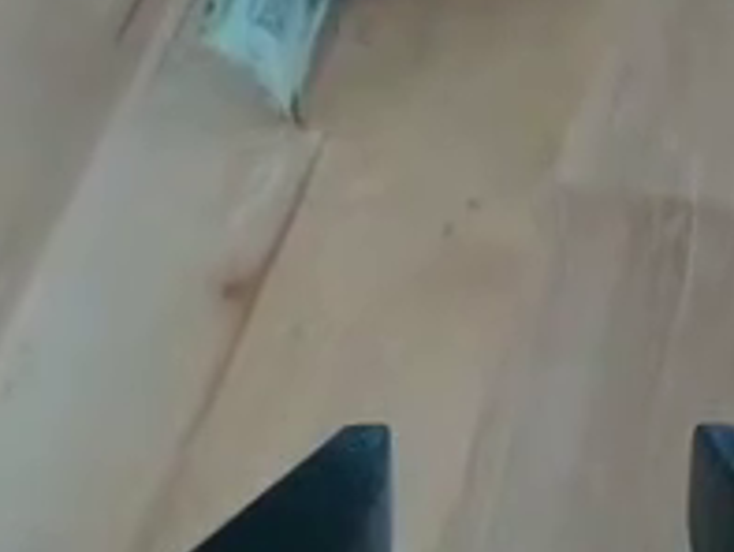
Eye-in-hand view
When you look at this photo, can you tell me which of the two, the surface at (x=545, y=345) or the surface at (x=117, y=218), is positioned farther away from the camera that took it?
Answer:
Farther: the surface at (x=117, y=218)
Any idea how far the surface at (x=672, y=69) is from the surface at (x=713, y=497) in inches?
Answer:
About 5.2 inches, straight-line.
Any idea how far the surface at (x=139, y=337) is from the surface at (x=359, y=520) in inches?
Answer:
About 5.2 inches, straight-line.
Figure out whether the surface at (x=139, y=337) or the surface at (x=713, y=497) is nearer the camera.
Answer:
The surface at (x=713, y=497) is closest.
Can you tell how far the surface at (x=359, y=520) is from the camera in inches?
Answer:
Close to 3.4 inches.
In this image, is the surface at (x=672, y=69) over 4.3 inches away from the camera?
Answer:
Yes.
